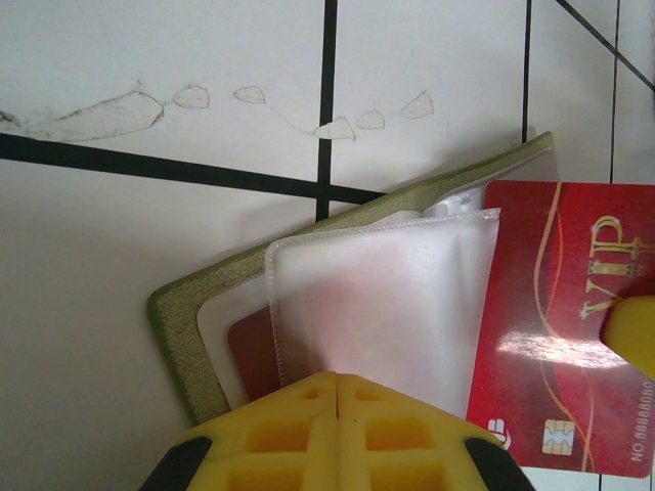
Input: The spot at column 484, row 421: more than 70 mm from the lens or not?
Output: Yes.
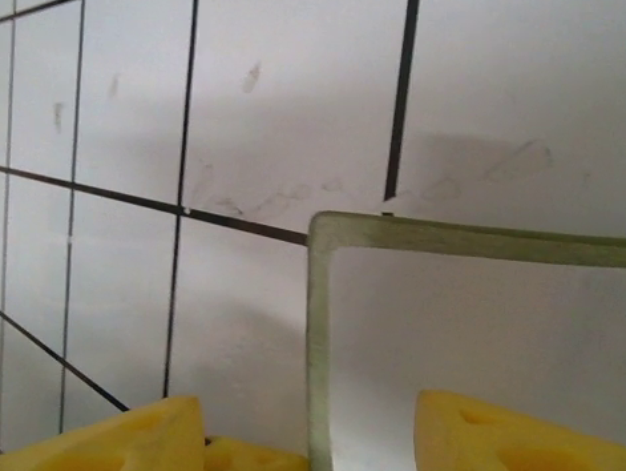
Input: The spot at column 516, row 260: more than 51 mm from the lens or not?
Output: Yes.
